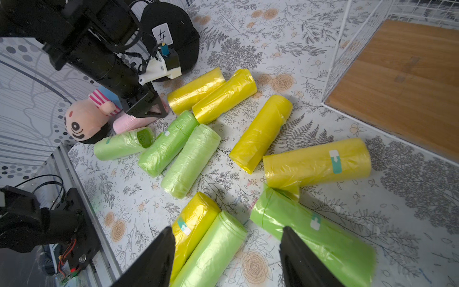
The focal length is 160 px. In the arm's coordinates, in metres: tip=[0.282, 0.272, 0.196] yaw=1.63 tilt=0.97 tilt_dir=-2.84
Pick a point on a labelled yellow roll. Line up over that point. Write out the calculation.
Labelled yellow roll: pixel (247, 152)
Where the gripper would land: (266, 233)
Offset right in the picture ≈ -0.013 m
Offset up in the picture ≈ 0.106 m
Picture right, in the arm's axes = (cos(yaw), sin(yaw)) = (cos(1.63), sin(1.63)) = (-0.059, 0.998)
Picture up, in the arm's axes = (-sin(yaw), cos(yaw)) = (-0.998, -0.059)
Move = offset right × picture right + offset up × picture up = -0.013 × (-0.059, 0.998) + 0.106 × (-0.998, -0.059) = (-0.105, -0.019) m
Goal = tip + move = (0.282, 0.272) + (-0.105, -0.019) = (0.177, 0.253) m
Length of the move = √((-0.105)² + (-0.019)²) = 0.107 m
Lined up to begin with (within 0.02 m)? 0.107 ≥ 0.02, so no
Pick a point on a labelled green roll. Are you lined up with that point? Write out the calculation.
Labelled green roll: pixel (203, 142)
Where the gripper would land: (266, 233)
Offset right in the picture ≈ -0.095 m
Offset up in the picture ≈ 0.137 m
Picture right, in the arm's axes = (cos(yaw), sin(yaw)) = (cos(1.63), sin(1.63)) = (-0.059, 0.998)
Picture up, in the arm's axes = (-sin(yaw), cos(yaw)) = (-0.998, -0.059)
Move = offset right × picture right + offset up × picture up = -0.095 × (-0.059, 0.998) + 0.137 × (-0.998, -0.059) = (-0.131, -0.103) m
Goal = tip + move = (0.282, 0.272) + (-0.131, -0.103) = (0.151, 0.169) m
Length of the move = √((-0.131)² + (-0.103)²) = 0.167 m
Lined up (within 0.02 m)? 0.167 ≥ 0.02, so no
